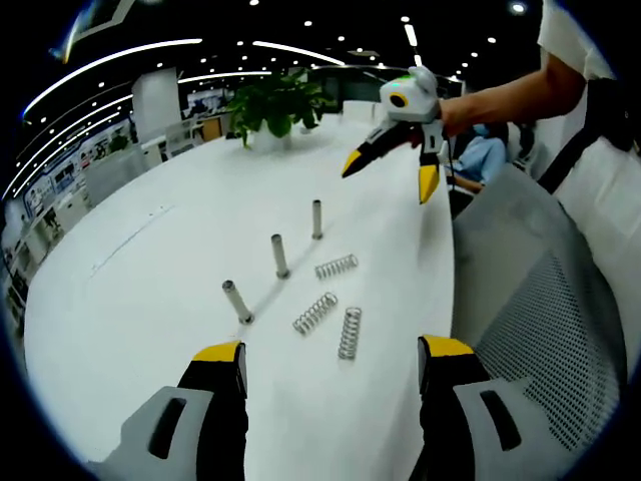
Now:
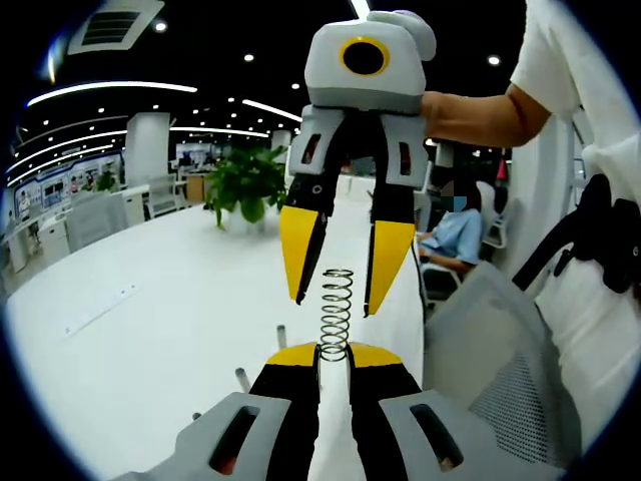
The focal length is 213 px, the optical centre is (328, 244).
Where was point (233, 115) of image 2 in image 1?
[244, 58]
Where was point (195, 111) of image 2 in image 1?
[203, 60]
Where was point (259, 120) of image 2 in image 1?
[273, 59]
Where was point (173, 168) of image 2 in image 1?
[187, 116]
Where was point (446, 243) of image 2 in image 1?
[470, 167]
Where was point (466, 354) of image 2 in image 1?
[496, 243]
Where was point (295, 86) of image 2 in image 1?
[308, 23]
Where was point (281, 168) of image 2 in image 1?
[306, 86]
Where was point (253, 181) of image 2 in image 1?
[279, 98]
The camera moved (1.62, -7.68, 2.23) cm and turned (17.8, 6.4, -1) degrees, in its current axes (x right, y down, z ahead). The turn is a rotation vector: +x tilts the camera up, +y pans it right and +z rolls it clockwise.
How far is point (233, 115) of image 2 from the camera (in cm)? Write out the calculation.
Match in image 1: (244, 58)
Lens distortion: too large to triangulate
Depth by eye ≈ 490.4 cm
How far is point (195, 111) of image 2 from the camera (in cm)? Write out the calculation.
Match in image 1: (203, 60)
Lens distortion: too large to triangulate
Depth by eye ≈ 402.0 cm
